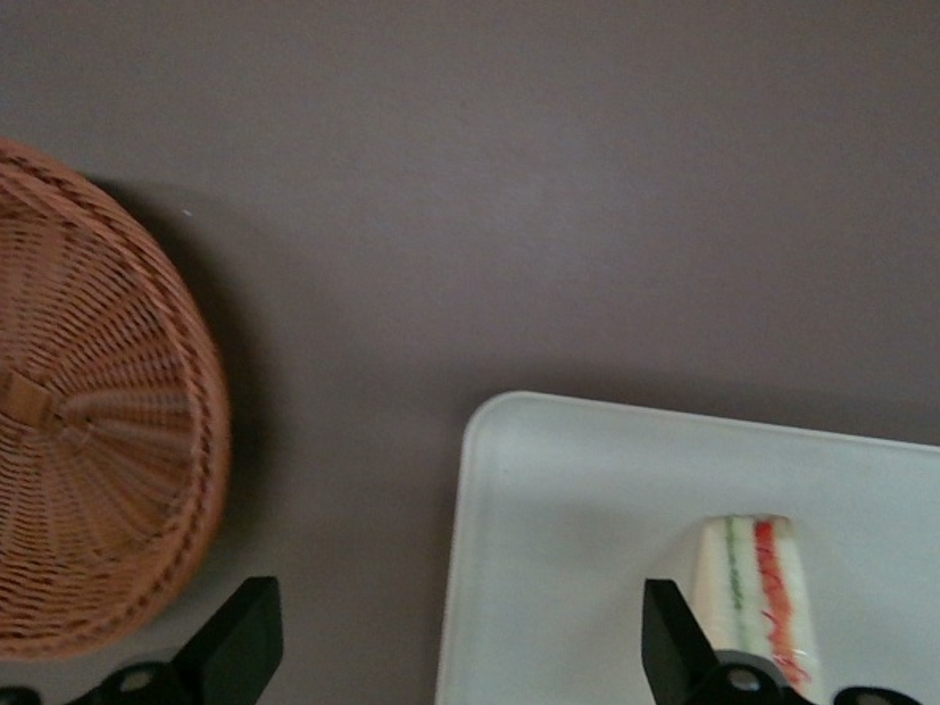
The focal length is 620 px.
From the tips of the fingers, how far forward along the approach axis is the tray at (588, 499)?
about 19.7 centimeters
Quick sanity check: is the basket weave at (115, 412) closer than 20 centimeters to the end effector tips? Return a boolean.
false
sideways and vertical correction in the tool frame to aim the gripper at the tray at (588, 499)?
5.8 centimeters to the right / 4.6 centimeters down
